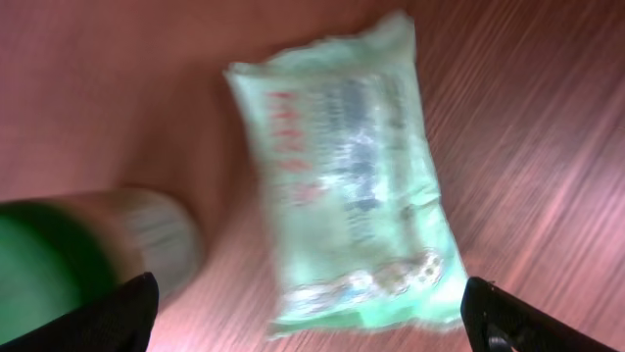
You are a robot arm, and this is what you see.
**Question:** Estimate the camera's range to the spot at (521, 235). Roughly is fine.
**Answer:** 15 centimetres

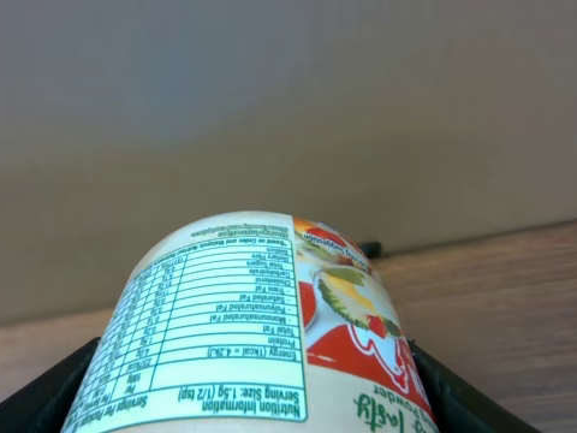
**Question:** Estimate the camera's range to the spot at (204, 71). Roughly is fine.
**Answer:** 15 centimetres

